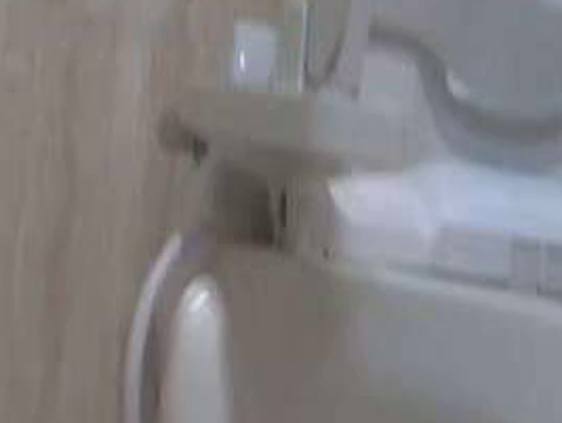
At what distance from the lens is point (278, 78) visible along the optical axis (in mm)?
716

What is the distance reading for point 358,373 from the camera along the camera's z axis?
47.0 centimetres

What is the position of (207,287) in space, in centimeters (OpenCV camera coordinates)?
(-6.6, 4.9, 59.7)

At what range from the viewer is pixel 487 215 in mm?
642

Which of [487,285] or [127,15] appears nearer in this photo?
[487,285]

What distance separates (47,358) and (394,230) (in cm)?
48.1

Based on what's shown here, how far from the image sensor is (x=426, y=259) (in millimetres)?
574

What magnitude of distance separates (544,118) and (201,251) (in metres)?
0.328

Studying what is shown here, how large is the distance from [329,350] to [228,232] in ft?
0.655

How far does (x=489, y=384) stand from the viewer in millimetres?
404

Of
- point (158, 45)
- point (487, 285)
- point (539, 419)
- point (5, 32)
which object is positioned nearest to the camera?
point (539, 419)

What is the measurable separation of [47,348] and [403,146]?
1.859ft

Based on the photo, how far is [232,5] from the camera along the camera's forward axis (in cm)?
92.6

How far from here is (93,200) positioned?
851mm

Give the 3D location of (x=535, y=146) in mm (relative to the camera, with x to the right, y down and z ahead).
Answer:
(235, -43, 698)

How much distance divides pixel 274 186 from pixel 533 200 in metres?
0.243

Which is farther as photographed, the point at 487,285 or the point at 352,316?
the point at 487,285

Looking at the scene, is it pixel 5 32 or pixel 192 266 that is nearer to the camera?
pixel 192 266

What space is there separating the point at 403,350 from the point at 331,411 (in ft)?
0.207

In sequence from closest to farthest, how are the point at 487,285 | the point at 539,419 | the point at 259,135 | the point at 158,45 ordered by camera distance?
the point at 539,419 → the point at 259,135 → the point at 487,285 → the point at 158,45

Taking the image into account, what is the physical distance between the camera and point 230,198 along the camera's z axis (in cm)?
67.4

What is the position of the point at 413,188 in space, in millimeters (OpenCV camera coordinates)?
(113, -14, 635)

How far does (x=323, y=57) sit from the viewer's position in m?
0.613
